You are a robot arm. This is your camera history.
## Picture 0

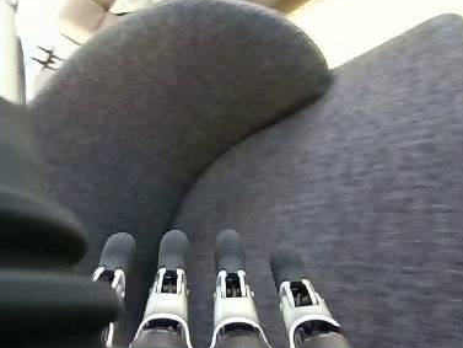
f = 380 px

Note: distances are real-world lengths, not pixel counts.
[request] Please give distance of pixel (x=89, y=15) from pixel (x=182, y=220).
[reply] 162.5 centimeters
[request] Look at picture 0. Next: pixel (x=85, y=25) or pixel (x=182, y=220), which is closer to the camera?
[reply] Pixel (x=182, y=220)
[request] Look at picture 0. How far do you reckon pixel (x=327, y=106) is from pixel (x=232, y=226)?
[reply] 22.7 centimeters
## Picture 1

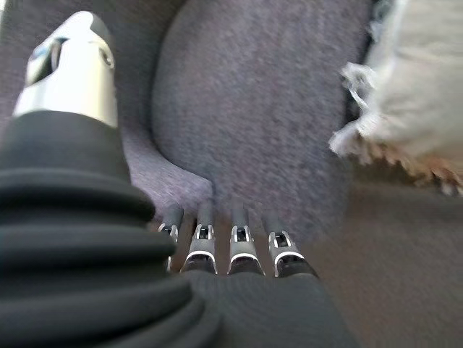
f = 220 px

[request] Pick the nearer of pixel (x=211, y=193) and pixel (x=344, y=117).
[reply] Pixel (x=344, y=117)
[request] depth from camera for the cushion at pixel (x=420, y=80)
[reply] 26.4 centimeters
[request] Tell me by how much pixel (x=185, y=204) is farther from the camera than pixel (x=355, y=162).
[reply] 6.9 centimeters
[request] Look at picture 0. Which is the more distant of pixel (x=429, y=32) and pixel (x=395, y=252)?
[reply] Pixel (x=429, y=32)
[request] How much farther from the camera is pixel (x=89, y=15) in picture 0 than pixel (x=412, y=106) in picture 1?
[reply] 165.8 centimeters
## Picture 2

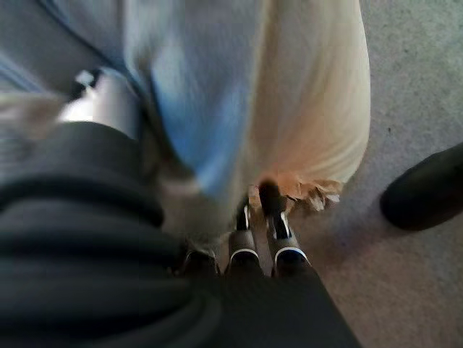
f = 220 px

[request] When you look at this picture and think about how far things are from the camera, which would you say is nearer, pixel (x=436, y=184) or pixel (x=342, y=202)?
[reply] Pixel (x=436, y=184)
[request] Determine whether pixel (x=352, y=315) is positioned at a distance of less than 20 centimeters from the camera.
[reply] No
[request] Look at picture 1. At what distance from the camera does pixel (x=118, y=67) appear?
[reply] 67.0 centimeters
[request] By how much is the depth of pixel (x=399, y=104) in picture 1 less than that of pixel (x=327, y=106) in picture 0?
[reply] 30.3 centimeters
